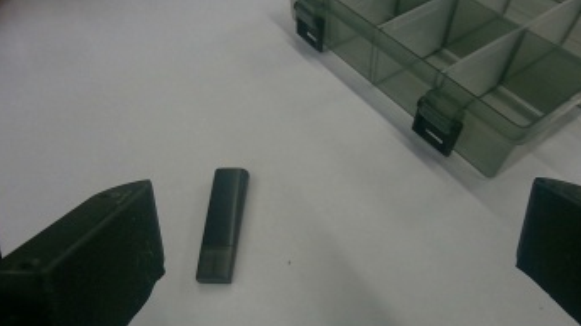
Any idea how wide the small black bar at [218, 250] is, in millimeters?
16 millimeters

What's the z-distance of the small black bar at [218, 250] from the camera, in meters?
0.171 meters

